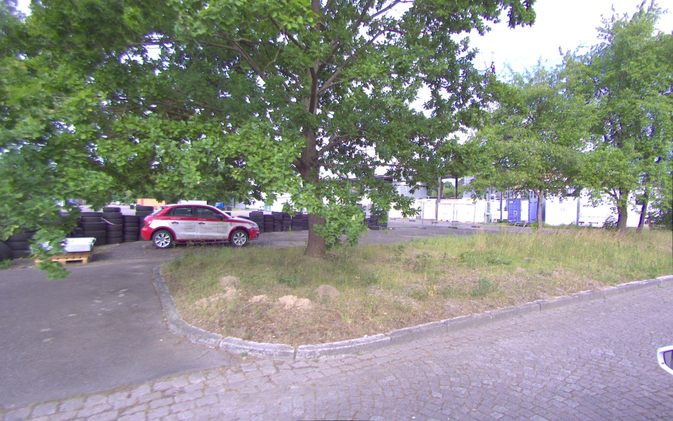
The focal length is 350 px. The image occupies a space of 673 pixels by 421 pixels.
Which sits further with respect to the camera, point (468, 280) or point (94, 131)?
point (468, 280)

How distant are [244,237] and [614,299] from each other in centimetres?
1043

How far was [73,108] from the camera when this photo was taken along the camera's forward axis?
3.59m

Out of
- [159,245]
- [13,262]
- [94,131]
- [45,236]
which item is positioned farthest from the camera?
[159,245]

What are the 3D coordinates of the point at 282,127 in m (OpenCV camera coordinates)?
(-0.79, -1.16, 4.86)

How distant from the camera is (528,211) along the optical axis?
36229 millimetres

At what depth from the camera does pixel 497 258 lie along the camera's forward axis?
318 inches

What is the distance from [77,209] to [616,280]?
9.83 metres

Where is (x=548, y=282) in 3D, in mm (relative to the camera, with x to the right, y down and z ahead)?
(4007, 1281, 6622)

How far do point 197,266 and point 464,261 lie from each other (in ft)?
19.6

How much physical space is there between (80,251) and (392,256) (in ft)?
25.9

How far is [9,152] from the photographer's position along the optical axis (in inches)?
124

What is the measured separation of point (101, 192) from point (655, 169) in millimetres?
18080

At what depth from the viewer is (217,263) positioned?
23.9ft

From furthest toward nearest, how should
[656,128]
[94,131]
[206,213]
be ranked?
[656,128], [206,213], [94,131]

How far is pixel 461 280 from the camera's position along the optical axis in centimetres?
650

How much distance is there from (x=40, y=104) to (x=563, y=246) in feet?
39.3

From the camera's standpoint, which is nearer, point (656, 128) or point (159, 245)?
point (159, 245)

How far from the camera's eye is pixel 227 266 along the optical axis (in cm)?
696

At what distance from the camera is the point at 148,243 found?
11378 millimetres

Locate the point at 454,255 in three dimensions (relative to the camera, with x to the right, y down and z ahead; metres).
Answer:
(3.02, 1.07, 9.02)

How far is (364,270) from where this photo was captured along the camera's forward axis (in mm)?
6762

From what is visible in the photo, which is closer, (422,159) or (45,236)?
(45,236)
